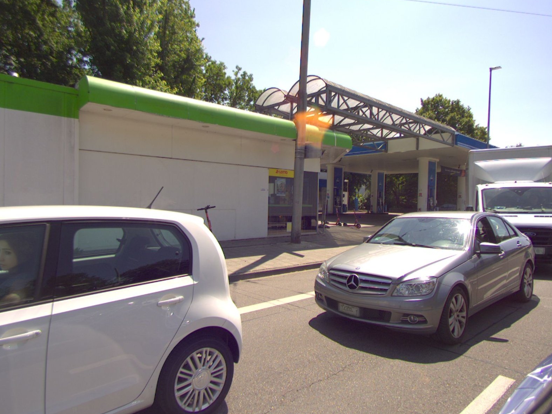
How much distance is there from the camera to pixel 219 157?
10.9m

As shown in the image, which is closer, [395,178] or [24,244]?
[24,244]

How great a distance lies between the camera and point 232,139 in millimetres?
11128

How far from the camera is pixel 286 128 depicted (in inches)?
439

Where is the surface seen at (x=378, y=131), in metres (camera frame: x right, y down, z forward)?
(6.72, -4.85, 23.36)

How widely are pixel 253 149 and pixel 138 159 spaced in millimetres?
3963

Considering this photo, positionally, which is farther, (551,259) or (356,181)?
(356,181)

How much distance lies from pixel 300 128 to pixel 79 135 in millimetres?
6495

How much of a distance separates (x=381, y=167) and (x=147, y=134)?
31018 millimetres

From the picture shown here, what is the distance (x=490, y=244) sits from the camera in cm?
532

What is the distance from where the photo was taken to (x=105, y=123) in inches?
335

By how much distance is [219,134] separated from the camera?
1082cm

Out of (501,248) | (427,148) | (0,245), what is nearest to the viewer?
(0,245)

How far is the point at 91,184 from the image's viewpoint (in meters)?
8.37

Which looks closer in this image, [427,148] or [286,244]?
[286,244]

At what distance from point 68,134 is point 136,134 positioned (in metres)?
1.67

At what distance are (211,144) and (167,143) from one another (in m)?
1.45

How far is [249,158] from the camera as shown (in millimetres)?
11642

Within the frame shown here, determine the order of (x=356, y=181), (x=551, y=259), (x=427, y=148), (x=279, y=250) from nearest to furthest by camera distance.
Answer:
(x=551, y=259) < (x=279, y=250) < (x=427, y=148) < (x=356, y=181)

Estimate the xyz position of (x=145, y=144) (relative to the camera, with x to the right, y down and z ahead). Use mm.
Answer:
(-3543, -1644, 9239)

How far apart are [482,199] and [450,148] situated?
14.9m

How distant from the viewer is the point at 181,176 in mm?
10048

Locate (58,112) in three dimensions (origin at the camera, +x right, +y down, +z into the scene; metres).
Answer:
(-4.94, -2.07, 7.64)
